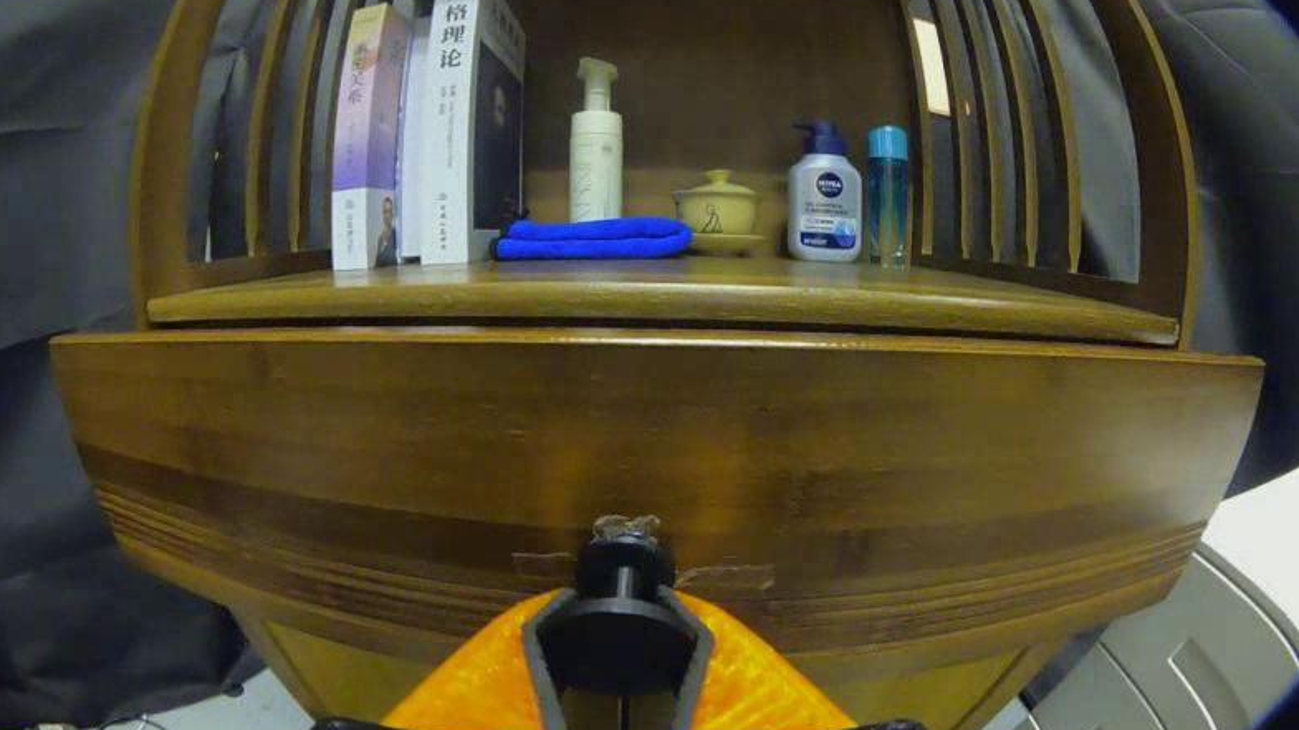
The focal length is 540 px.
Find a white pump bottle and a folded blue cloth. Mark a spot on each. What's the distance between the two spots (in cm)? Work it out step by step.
White pump bottle: pixel (596, 148), depth ≈ 38.5 cm
Folded blue cloth: pixel (591, 239), depth ≈ 35.6 cm
Gap across the image ≈ 9.8 cm
Depth gap = 38.5 - 35.6 = 2.9 cm
Distance = √(gap across the image² + depth gap²) = √(9.8² + 2.9²) = 10.2 cm
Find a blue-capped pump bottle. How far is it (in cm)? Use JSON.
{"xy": [824, 197], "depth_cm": 39.3}
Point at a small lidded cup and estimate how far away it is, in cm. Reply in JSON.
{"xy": [717, 211], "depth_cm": 40.5}
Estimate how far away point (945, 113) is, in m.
0.39
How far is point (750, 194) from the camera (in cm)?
40.4
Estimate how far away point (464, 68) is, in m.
0.29
